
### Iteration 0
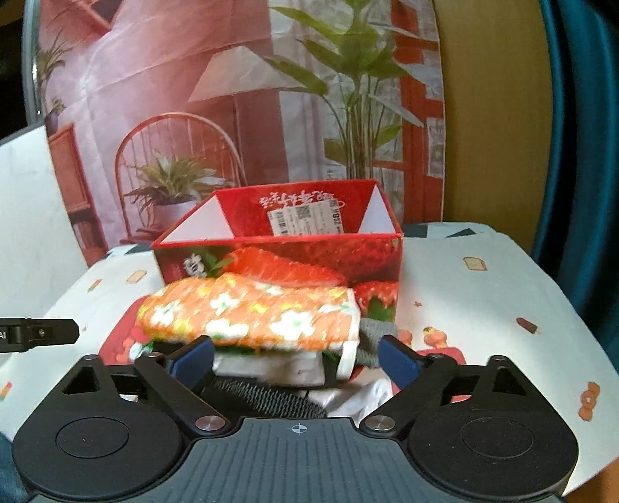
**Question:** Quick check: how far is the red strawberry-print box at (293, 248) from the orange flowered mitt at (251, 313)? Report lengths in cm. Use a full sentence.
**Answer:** The orange flowered mitt at (251, 313) lies at a distance from the red strawberry-print box at (293, 248) of about 10.1 cm.


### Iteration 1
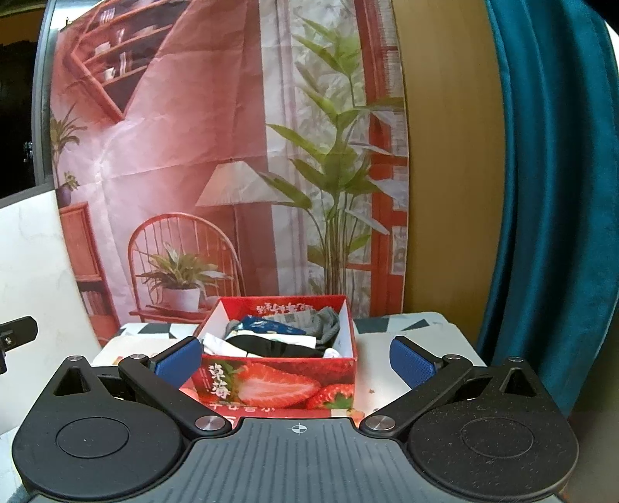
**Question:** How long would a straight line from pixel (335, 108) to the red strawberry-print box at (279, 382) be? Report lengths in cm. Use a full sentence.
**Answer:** The red strawberry-print box at (279, 382) lies at a distance from pixel (335, 108) of about 67.6 cm.

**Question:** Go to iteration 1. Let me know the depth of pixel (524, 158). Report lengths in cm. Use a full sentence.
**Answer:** The camera sees pixel (524, 158) at a depth of 41.7 cm.

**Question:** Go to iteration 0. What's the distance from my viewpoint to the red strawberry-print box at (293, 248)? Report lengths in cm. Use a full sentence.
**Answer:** Measured from the camera, the red strawberry-print box at (293, 248) is 30.9 cm away.

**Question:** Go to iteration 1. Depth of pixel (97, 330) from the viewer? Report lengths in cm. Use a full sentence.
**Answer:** Pixel (97, 330) is at a depth of 101.3 cm.

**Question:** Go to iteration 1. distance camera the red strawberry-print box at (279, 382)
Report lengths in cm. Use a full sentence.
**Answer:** As far as I can tell, the red strawberry-print box at (279, 382) is 48.3 cm from the camera.

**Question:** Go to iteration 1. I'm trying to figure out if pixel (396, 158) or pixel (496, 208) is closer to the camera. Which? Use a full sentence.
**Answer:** In the depth comparison of pixel (396, 158) and pixel (496, 208), the closer one is pixel (496, 208).

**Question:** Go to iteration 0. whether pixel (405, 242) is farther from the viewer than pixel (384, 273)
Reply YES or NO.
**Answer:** YES.

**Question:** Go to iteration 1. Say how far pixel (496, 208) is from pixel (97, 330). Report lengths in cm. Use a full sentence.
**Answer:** As the crow flies, pixel (496, 208) to pixel (97, 330) is 149.8 cm.

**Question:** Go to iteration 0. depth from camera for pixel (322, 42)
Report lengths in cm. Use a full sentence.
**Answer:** The estimated depth of pixel (322, 42) from the camera is 50.8 cm.

